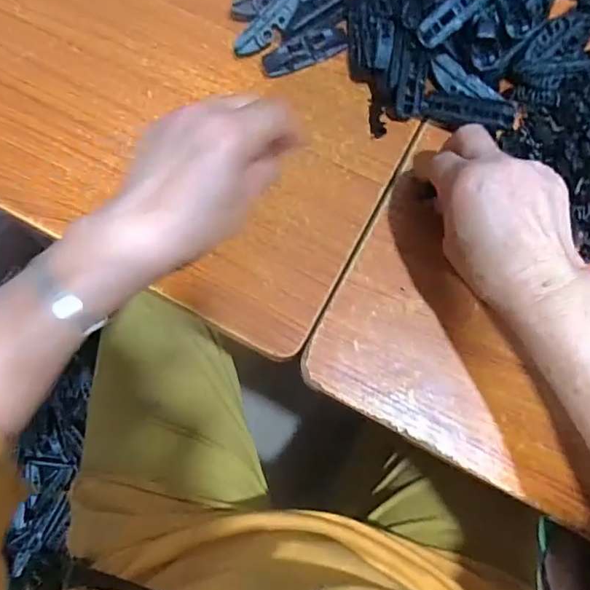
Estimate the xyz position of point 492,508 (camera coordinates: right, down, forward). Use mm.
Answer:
(183, 198, 472)

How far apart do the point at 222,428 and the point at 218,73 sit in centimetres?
31.6

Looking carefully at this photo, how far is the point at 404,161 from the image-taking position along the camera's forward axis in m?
0.402

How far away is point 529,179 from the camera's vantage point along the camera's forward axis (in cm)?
30.5

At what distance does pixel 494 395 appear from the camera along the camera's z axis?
0.360 metres

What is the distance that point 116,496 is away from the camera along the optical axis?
1.398 feet

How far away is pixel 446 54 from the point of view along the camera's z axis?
0.399 meters

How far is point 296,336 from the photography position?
0.366 meters

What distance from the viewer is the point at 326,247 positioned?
1.259 ft

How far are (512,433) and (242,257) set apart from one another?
0.757ft

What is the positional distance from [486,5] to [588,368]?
11.59 inches

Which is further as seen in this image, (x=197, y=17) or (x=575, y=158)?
(x=197, y=17)

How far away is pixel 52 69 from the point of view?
417 millimetres

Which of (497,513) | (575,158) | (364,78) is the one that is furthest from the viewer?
(497,513)

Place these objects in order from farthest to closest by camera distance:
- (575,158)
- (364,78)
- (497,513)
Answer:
(497,513), (364,78), (575,158)

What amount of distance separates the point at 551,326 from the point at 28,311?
279 millimetres

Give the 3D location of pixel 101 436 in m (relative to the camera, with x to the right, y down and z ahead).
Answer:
(-0.175, 0.128, 0.449)

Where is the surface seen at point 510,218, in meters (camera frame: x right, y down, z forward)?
(0.127, -0.045, 0.298)

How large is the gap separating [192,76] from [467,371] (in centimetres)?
32.3

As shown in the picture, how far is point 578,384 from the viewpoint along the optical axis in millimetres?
274

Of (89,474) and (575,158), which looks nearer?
(575,158)

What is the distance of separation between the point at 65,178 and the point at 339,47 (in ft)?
0.829
